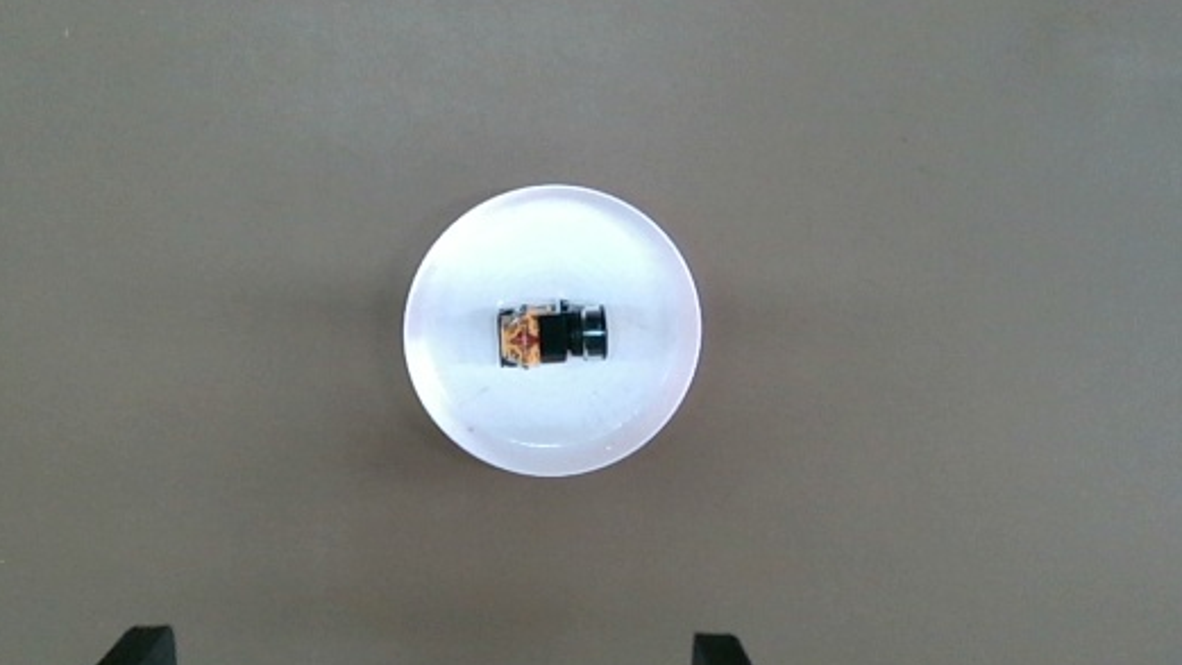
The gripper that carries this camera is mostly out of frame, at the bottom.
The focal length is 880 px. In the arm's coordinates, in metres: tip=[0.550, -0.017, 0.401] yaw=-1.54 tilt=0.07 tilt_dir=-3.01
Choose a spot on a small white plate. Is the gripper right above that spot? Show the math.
Small white plate: pixel (552, 241)
Spot straight below the gripper: (472, 315)
Gap right in the image: about 0.050 m
Gap up in the image: about 0.046 m
Image right, in the arm's axes = (cos(yaw), sin(yaw)) = (cos(-1.54), sin(-1.54)) = (0.031, -1.000)
Image up, in the arm's axes = (-sin(yaw), cos(yaw)) = (1.000, 0.031)
Move = gap right * image right + gap up * image up = 0.050 * (0.031, -1.000) + 0.046 * (1.000, 0.031) = (0.048, -0.049) m
Target = tip + move = (0.550, -0.017) + (0.048, -0.049) = (0.598, -0.066) m
Distance to move = sqrt(0.048^2 + (-0.049)^2) = 0.069 m
Lined up (within 0.02 m)? 0.069 >= 0.02, so no
